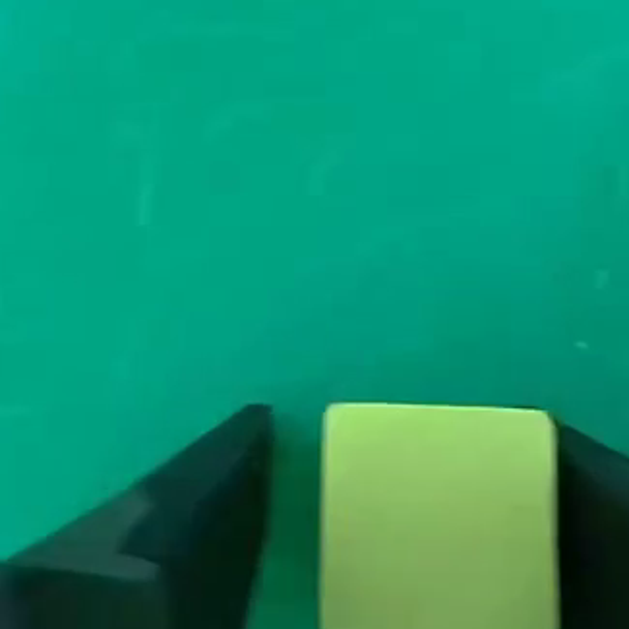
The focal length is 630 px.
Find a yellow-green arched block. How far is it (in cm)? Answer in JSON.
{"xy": [438, 484], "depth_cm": 8.1}
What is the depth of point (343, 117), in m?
0.12
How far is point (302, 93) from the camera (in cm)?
12.1
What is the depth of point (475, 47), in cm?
12.1
